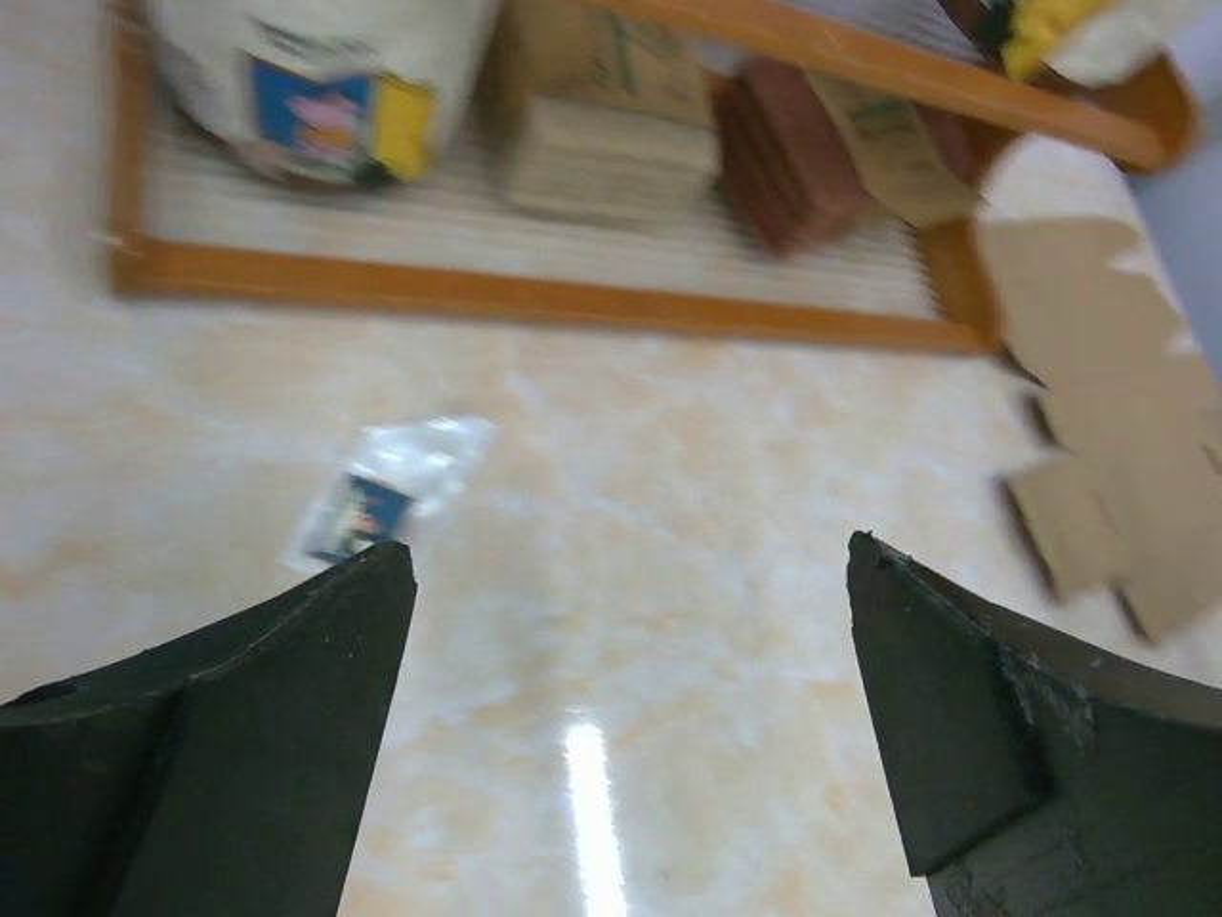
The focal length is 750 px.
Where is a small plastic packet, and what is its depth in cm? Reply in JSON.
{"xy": [405, 472], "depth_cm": 31.8}
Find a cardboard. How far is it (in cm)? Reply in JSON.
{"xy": [1121, 514], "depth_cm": 52.4}
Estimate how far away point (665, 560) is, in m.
0.357
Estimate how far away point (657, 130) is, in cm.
35.4
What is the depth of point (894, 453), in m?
0.448
